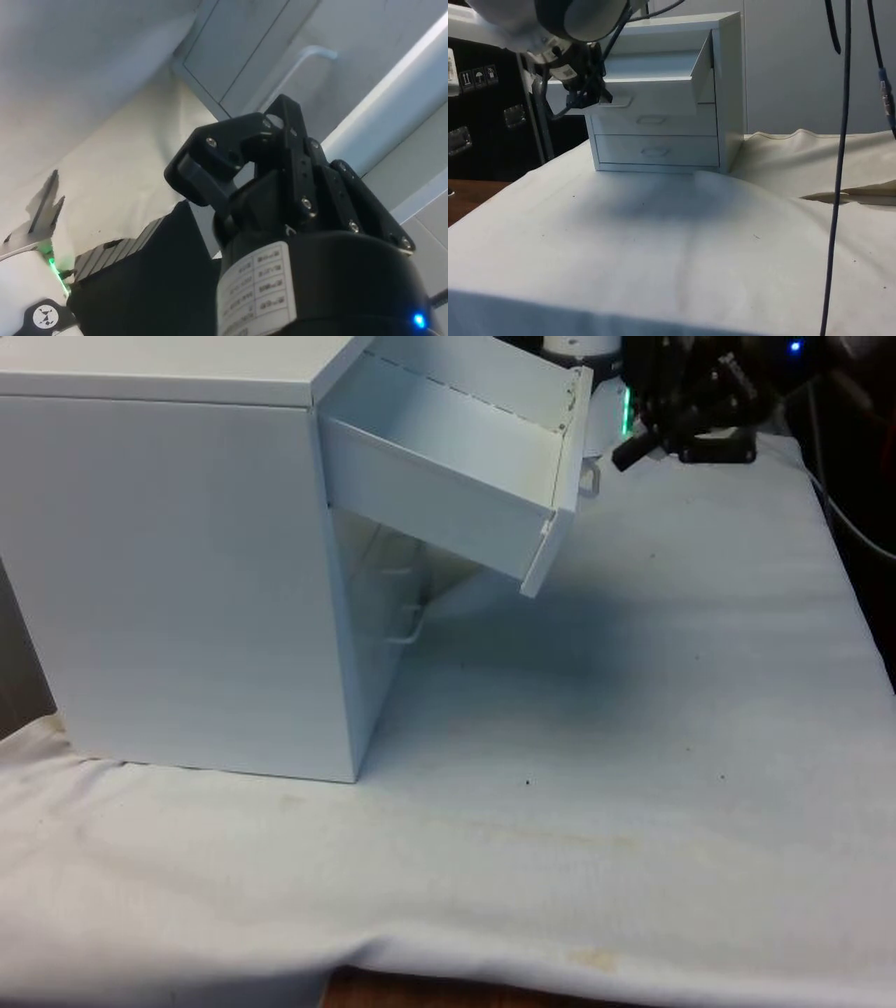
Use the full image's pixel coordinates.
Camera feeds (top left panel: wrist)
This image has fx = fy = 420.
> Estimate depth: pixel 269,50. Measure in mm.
478 mm.
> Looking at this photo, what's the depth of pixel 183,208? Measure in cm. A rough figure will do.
117 cm.
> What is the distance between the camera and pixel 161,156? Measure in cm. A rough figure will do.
79 cm.
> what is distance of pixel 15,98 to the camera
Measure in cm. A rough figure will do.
44 cm.
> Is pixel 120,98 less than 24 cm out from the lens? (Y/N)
N.
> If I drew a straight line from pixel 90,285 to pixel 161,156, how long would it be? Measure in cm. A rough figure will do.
51 cm.
